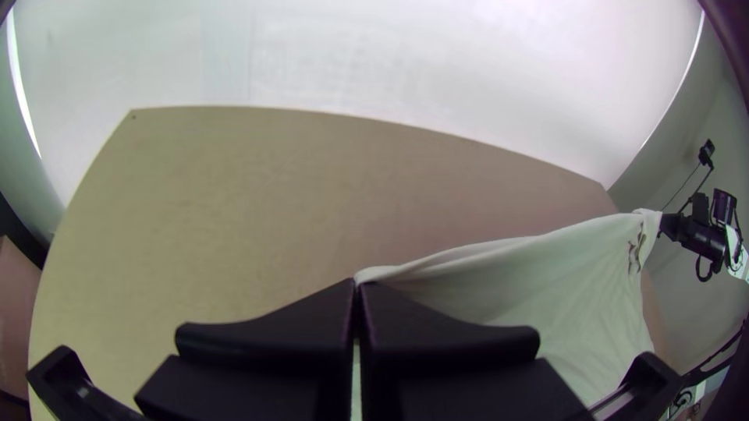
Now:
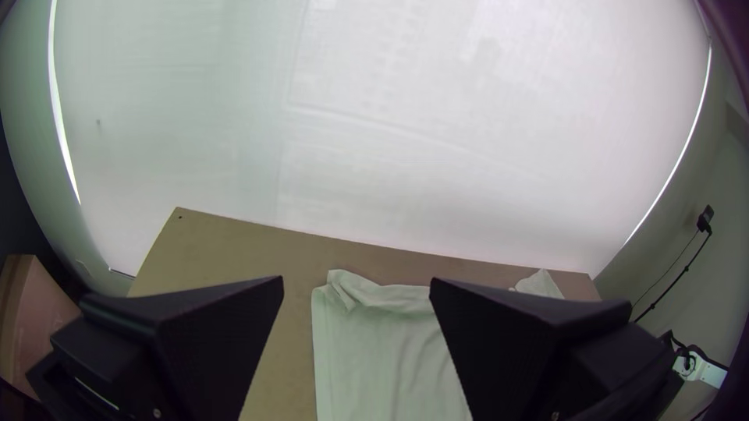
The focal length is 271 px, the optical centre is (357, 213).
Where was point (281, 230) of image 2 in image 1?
[253, 109]
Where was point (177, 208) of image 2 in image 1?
[132, 110]
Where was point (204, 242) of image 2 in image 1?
[158, 134]
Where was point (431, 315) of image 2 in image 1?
[454, 194]
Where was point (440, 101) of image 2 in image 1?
out of view
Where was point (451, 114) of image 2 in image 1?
out of view
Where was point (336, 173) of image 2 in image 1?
[319, 27]
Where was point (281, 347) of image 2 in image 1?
[253, 239]
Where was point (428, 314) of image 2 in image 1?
[451, 193]
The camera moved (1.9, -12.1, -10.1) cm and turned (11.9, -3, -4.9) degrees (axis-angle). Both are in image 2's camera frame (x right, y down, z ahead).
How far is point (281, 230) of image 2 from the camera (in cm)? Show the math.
In image 1: (253, 109)
Lens distortion: too large to triangulate
Depth by eye ≈ 49.4 cm
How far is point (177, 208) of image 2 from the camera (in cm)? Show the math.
In image 1: (132, 110)
Lens distortion: too large to triangulate
Depth by eye ≈ 45.6 cm
